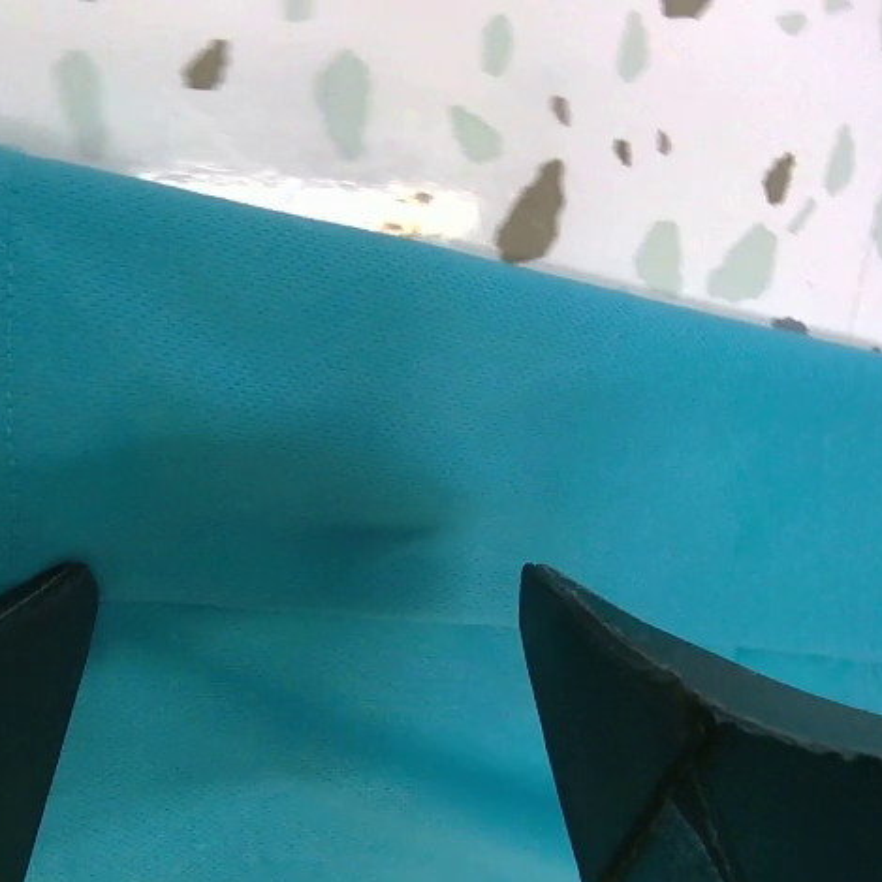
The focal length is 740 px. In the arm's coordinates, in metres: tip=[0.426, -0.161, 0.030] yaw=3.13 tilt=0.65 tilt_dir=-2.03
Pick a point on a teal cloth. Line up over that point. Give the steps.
Teal cloth: pixel (307, 437)
Spot straight below the gripper: (290, 561)
Error right in the image ≈ 0.004 m
Error up in the image ≈ 0.027 m
Image right, in the arm's axes = (cos(yaw), sin(yaw)) = (cos(3.13), sin(3.13)) = (-1.000, 0.012)
Image up, in the arm's axes = (-sin(yaw), cos(yaw)) = (-0.012, -1.000)
Move = error right × image right + error up × image up = 0.004 × (-1.000, 0.012) + 0.027 × (-0.012, -1.000) = (-0.004, -0.027) m
Target = tip + move = (0.426, -0.161) + (-0.004, -0.027) = (0.422, -0.188) m
Length of the move = √((-0.004)² + (-0.027)²) = 0.027 m
Lined up before moving (within 0.02 m)? 0.027 ≥ 0.02, so no
